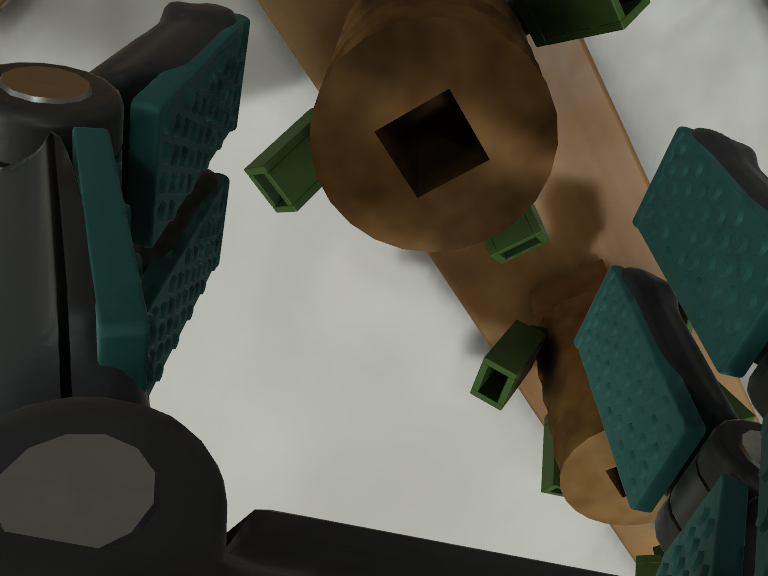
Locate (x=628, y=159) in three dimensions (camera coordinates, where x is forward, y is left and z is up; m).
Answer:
(0.243, -0.082, 0.043)

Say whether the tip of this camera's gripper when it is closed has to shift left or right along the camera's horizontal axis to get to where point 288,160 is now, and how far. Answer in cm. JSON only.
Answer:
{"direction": "left", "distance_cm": 3.4}

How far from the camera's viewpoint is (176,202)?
100 mm

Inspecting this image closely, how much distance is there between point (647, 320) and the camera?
0.426 feet

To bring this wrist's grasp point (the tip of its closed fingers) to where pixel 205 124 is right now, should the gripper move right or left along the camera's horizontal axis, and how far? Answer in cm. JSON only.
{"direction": "left", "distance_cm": 3.5}

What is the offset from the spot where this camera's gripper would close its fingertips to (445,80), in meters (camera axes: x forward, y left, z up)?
(0.016, -0.004, 0.031)

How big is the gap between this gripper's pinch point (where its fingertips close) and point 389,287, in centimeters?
16.1

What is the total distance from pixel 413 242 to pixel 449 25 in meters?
0.048

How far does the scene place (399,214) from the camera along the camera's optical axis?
0.161 meters

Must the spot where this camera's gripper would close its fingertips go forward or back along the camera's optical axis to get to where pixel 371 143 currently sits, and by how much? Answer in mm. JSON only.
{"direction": "forward", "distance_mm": 24}

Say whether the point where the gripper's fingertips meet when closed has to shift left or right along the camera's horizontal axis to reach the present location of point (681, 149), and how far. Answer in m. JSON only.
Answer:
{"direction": "right", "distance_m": 0.043}

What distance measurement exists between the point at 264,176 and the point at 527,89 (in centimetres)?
8.0

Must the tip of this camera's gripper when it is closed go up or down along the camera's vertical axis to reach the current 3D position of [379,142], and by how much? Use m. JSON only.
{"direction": "up", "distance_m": 0.020}

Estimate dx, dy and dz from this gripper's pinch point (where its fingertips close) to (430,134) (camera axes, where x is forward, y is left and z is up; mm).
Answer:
(49, -3, 27)

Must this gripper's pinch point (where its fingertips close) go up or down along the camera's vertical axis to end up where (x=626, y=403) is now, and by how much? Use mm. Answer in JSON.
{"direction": "down", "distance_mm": 30}

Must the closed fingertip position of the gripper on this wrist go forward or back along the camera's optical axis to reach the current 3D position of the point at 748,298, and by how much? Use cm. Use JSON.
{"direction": "back", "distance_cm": 3.1}

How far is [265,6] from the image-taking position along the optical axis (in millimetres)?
221

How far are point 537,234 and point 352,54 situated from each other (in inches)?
2.99

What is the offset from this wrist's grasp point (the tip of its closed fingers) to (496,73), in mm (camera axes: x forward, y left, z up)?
(15, -14, 32)

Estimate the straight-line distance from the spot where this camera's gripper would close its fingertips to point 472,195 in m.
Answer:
0.033
